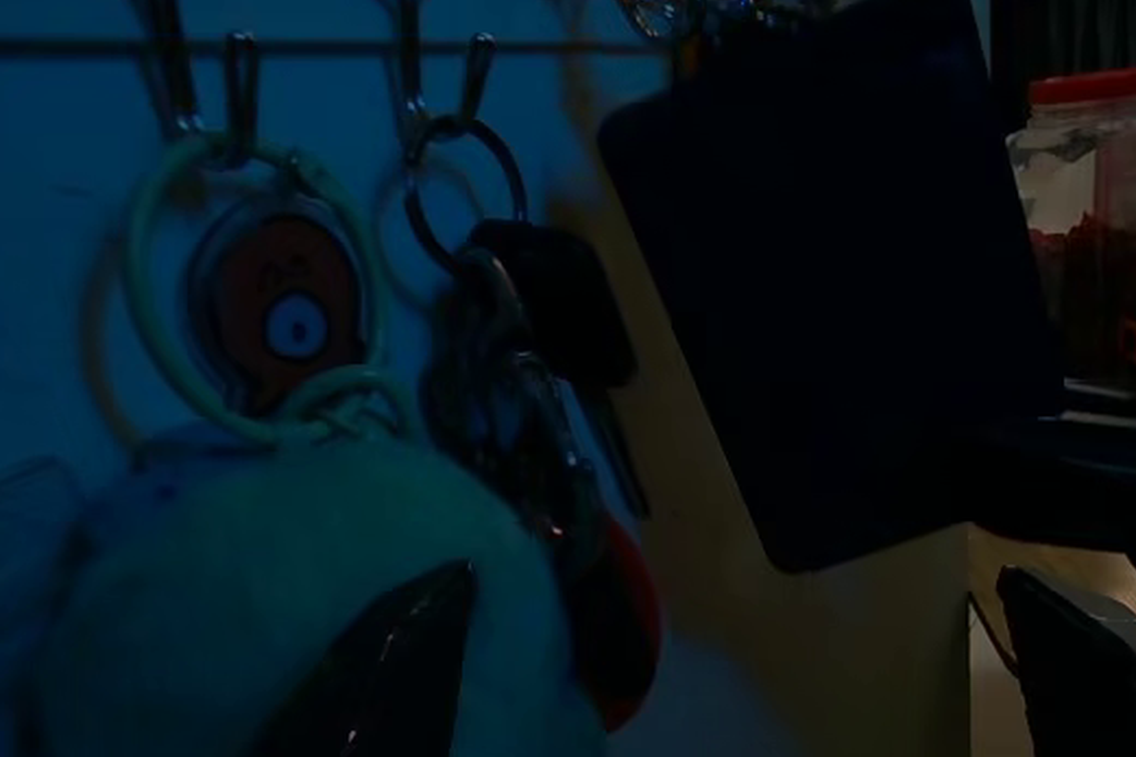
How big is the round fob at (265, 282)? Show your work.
True span ~ 2.3 cm
Endpoints: (229, 214), (314, 374)
Span in the image = sqrt((314 - 229)**2 + (374 - 214)**2) = 181 px
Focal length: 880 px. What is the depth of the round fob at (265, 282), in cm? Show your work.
Depth = focal length * true span / span in the image = 880 * 2.3 / 181 = 11.2 cm
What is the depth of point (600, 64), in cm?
18.8
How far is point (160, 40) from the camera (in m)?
0.10
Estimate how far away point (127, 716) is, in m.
0.09
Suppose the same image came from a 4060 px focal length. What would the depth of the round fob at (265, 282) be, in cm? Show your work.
Depth = focal length * true span / span in the image = 4060 * 2.3 / 181 = 51.6 cm
